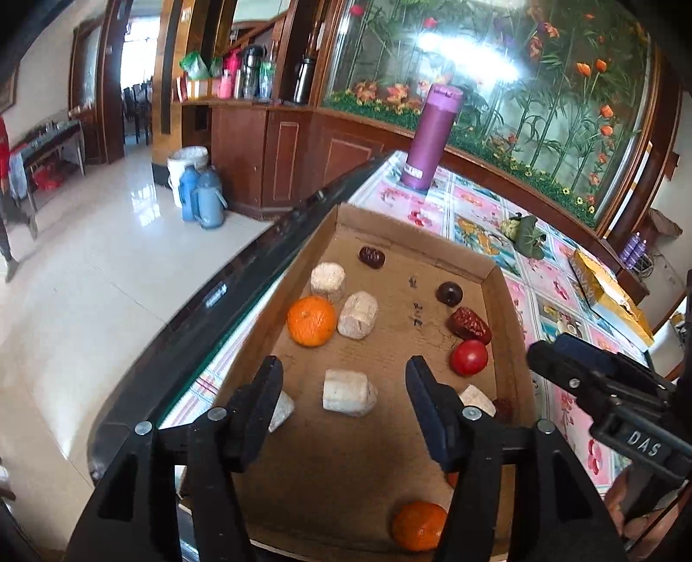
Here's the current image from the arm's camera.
Next, the distance between the purple flask at <430, 138> and the point at <170, 442>. No need to be exact. Answer in a sentence.
The actual distance between the purple flask at <430, 138> and the point at <170, 442> is close to 532 mm.
How far does the purple flask at <430, 138> lie from the point of view of this shot? No need to be exact. Answer in a sentence.
The camera sees the purple flask at <430, 138> at a depth of 418 mm.
Depth estimate for the pale chunk at <349, 392>, please. No need to be exact. Answer in a sentence.
Along the camera's viewing axis, the pale chunk at <349, 392> is 135 mm out.
